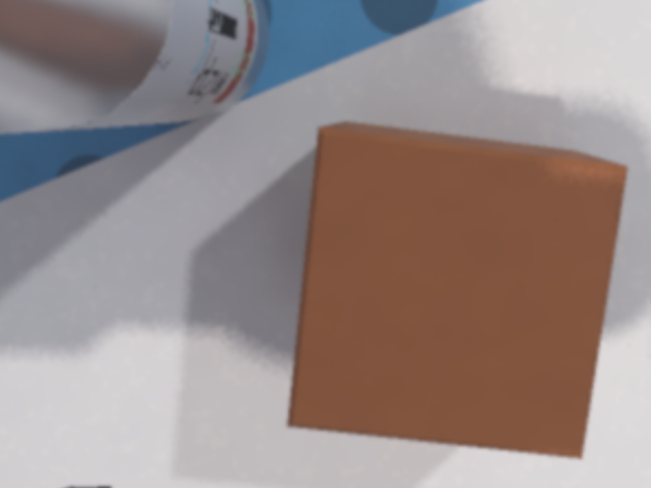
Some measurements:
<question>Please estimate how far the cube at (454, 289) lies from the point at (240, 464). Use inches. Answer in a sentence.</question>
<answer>The real-world distance between the cube at (454, 289) and the point at (240, 464) is approximately 3.9 in.</answer>
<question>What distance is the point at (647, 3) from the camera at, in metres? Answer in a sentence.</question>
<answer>Measured from the camera, the point at (647, 3) is 0.201 m away.</answer>
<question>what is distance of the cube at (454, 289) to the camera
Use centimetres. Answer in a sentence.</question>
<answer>The cube at (454, 289) has a depth from the camera of 15.9 cm.</answer>
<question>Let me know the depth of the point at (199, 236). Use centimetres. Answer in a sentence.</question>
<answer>In this image, the depth of the point at (199, 236) is roughly 22.3 cm.</answer>
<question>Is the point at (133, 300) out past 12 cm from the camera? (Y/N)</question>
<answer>Y.</answer>
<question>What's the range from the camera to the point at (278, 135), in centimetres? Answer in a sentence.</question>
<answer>The camera is separated from the point at (278, 135) by 21.7 cm.</answer>
